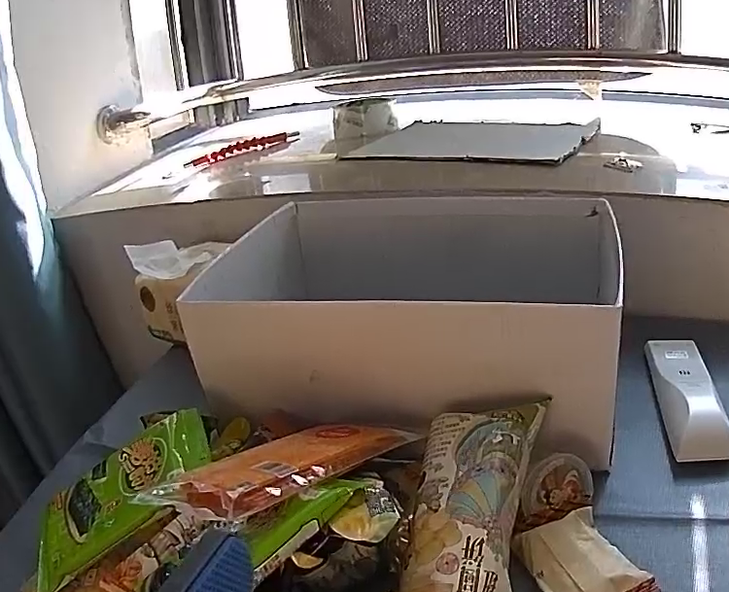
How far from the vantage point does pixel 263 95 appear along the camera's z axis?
3.985 feet

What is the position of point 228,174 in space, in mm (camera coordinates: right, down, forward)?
(-180, -158, 757)

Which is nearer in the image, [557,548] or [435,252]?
[557,548]

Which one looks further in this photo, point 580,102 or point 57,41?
point 580,102

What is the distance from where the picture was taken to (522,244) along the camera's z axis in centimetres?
51.4

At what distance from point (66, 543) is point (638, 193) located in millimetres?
518

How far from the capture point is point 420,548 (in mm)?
268

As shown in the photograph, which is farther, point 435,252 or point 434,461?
point 435,252

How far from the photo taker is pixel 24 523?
0.395 metres

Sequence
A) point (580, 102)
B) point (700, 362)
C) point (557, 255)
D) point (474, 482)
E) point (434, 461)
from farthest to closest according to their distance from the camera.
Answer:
1. point (580, 102)
2. point (557, 255)
3. point (700, 362)
4. point (434, 461)
5. point (474, 482)

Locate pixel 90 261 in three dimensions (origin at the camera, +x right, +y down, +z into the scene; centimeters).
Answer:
(-38.3, -5.5, 77.2)

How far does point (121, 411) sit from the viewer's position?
51.2 centimetres

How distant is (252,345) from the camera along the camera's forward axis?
39.5 centimetres

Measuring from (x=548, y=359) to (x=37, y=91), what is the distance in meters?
0.806

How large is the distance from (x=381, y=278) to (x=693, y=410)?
31.5 cm

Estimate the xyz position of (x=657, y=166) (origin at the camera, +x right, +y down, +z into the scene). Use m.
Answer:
(0.294, -0.141, 0.555)

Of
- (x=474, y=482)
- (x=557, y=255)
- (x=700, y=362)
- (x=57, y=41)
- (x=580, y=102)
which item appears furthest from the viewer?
(x=580, y=102)

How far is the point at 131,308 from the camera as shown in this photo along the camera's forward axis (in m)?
0.781

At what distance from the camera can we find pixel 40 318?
0.704 metres

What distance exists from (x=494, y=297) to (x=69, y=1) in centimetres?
79.7

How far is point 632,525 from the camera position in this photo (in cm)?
30.6

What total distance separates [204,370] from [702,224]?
42.8 centimetres

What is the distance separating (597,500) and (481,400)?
9.6 cm
